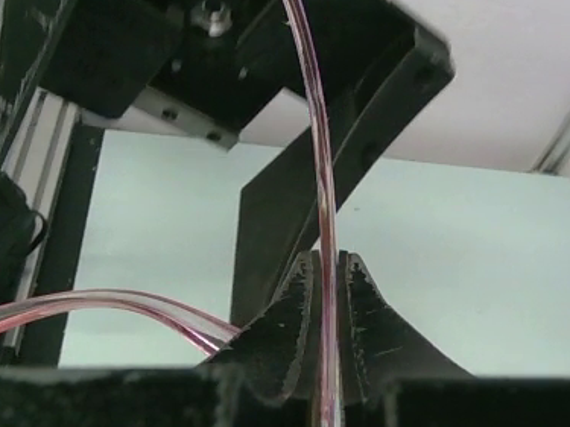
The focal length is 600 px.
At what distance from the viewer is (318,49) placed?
203 millimetres

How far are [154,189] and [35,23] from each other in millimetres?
586

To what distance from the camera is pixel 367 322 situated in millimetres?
97

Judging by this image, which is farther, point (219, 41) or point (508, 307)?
point (508, 307)

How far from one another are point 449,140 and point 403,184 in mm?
131

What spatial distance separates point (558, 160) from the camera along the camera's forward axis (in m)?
0.905

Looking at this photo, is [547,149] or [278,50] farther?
[547,149]

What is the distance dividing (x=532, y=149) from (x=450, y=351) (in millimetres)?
417

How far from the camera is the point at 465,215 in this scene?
0.806 m

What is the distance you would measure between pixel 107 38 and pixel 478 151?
79.9cm

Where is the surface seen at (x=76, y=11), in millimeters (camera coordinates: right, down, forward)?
(-66, -64, 192)

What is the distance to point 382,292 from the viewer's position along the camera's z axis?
2.281 ft

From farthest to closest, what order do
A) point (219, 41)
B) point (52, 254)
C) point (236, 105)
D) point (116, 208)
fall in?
point (116, 208) → point (52, 254) → point (236, 105) → point (219, 41)

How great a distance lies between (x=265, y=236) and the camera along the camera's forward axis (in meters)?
0.214

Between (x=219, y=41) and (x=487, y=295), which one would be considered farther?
(x=487, y=295)

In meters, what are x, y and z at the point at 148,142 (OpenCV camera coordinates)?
(-0.176, -0.093, 0.784)

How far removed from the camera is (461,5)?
2.376ft

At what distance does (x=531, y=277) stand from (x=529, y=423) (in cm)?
78.7

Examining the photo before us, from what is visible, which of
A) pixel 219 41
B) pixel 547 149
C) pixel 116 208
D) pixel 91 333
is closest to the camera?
pixel 219 41

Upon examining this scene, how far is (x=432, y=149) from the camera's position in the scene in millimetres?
904

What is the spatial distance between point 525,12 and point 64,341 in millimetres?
659

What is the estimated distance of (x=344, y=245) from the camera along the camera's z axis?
731mm

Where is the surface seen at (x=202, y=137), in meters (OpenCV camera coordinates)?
(-0.033, -0.031, 0.242)
